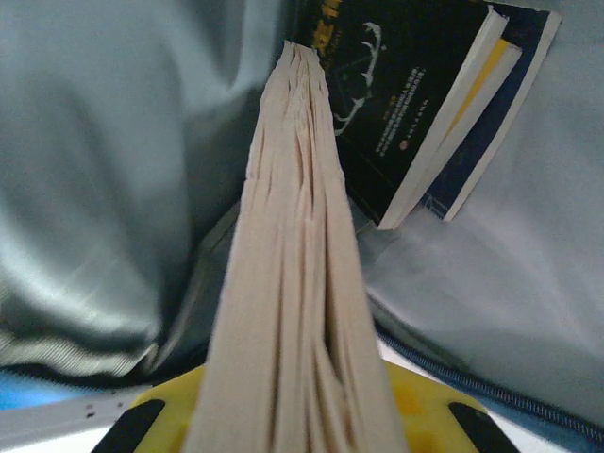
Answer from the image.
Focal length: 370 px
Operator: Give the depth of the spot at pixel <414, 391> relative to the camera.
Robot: roughly 0.068 metres
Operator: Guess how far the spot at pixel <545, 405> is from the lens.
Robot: roughly 0.180 metres
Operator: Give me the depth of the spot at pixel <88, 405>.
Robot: roughly 0.386 metres
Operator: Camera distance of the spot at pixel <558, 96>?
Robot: roughly 0.195 metres
